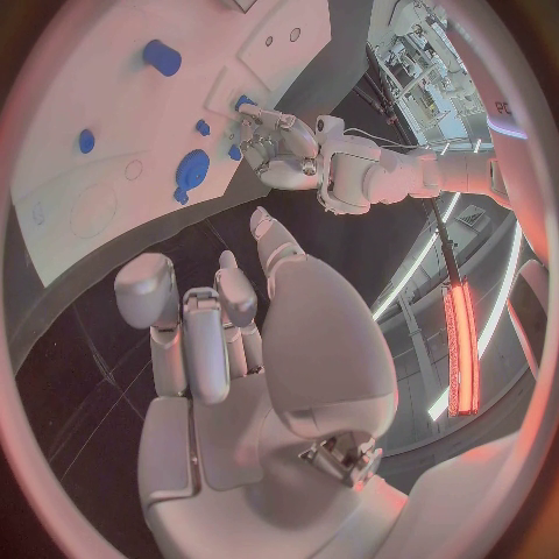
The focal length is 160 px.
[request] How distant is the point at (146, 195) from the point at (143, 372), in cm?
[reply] approx. 64.0 cm
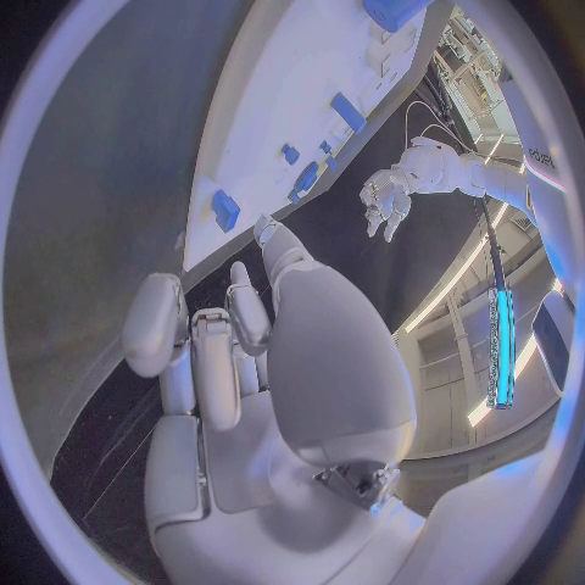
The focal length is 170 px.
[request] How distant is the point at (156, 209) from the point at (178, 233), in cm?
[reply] approx. 4.2 cm
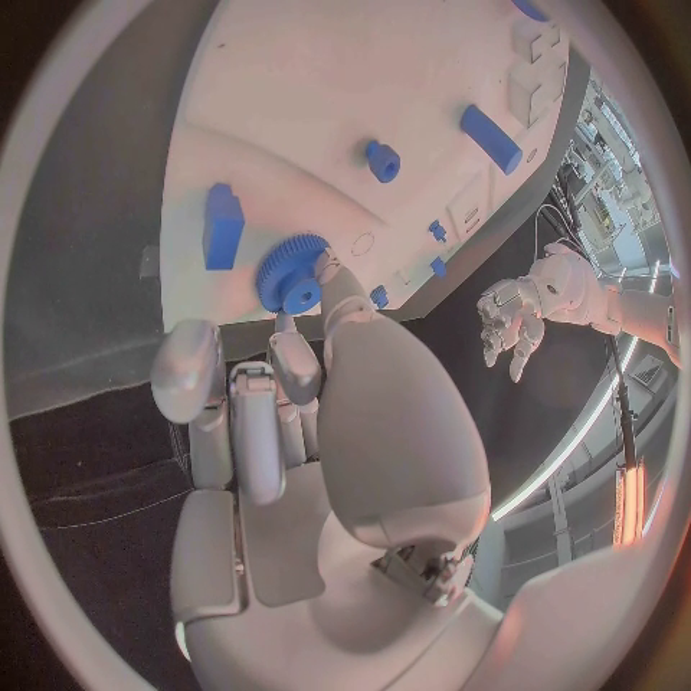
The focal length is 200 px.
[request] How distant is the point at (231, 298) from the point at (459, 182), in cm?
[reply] approx. 22.7 cm
